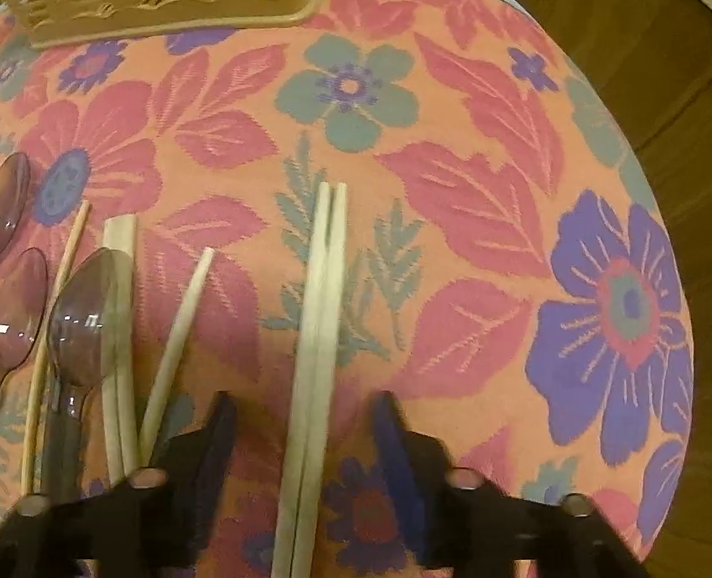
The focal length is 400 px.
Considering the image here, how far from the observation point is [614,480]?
0.415ft

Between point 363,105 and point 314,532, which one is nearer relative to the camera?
point 314,532

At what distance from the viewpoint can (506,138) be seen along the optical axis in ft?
0.510

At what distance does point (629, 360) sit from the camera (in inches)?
5.46

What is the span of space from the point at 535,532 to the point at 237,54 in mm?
205

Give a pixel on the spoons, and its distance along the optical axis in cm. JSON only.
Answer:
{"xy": [1, 226], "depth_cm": 11.9}

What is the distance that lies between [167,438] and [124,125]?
134 millimetres

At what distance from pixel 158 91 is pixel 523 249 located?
17.0 cm

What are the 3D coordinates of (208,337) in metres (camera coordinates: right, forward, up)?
(-0.050, 0.126, -0.016)

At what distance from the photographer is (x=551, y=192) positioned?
152 millimetres

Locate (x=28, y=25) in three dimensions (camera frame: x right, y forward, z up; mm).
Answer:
(-187, 133, 166)

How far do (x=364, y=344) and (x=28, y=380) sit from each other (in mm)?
135

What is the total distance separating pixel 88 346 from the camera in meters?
0.113

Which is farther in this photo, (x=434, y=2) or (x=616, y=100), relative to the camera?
(x=616, y=100)

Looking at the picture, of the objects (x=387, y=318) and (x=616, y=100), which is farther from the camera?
(x=616, y=100)

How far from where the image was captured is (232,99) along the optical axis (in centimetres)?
14.9

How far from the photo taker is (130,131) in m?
0.142

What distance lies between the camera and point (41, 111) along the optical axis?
5.59 inches
